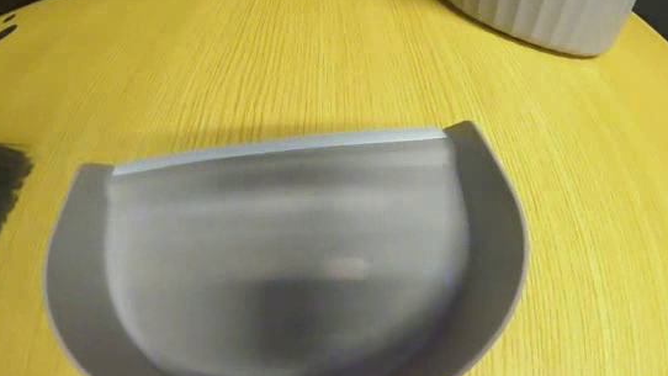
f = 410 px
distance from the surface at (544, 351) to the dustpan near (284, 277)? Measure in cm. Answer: 12.0 centimeters.
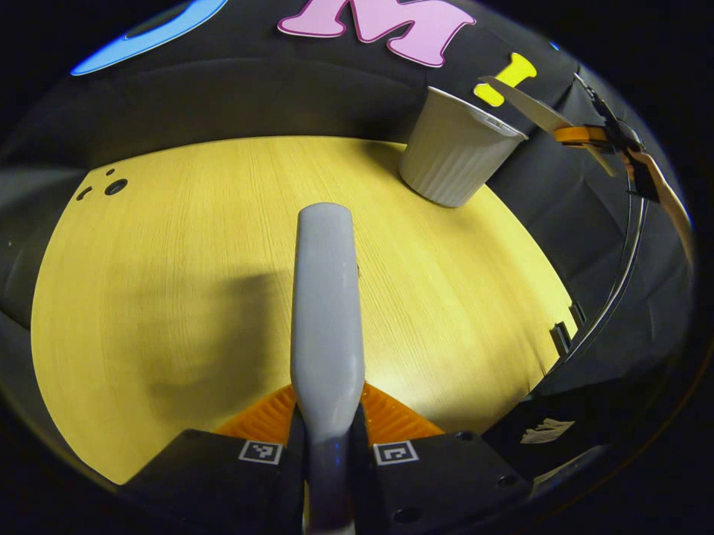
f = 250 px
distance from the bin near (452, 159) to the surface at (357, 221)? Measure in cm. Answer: 21.9 centimeters.
